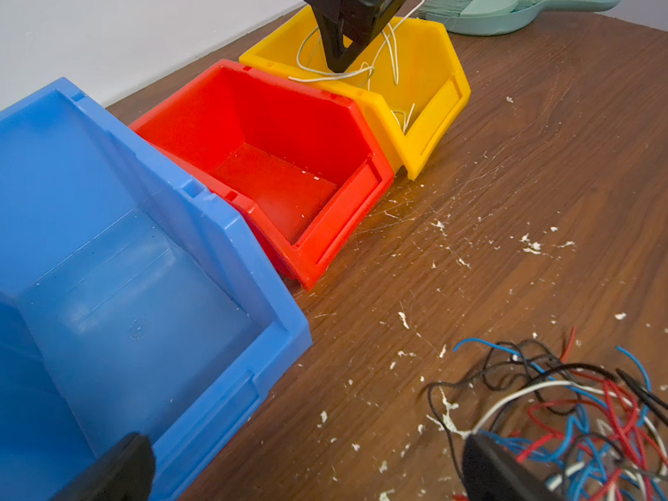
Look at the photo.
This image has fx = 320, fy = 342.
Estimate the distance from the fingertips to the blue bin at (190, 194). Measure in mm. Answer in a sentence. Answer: Right now, the blue bin at (190, 194) is 121 millimetres from the gripper tips.
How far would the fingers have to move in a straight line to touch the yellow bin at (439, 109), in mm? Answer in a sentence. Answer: The yellow bin at (439, 109) sits 287 millimetres from the gripper's fingertips.
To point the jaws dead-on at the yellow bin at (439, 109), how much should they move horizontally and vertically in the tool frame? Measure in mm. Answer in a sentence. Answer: It's 123 millimetres right and 68 millimetres up in the gripper's frame.
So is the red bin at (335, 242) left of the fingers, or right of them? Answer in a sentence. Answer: With the gripper as reference, the red bin at (335, 242) sits to the right.
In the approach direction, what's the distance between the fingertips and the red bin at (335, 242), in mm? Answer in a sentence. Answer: The red bin at (335, 242) lies ahead of the gripper tips, along the gripper axis, by 150 millimetres.
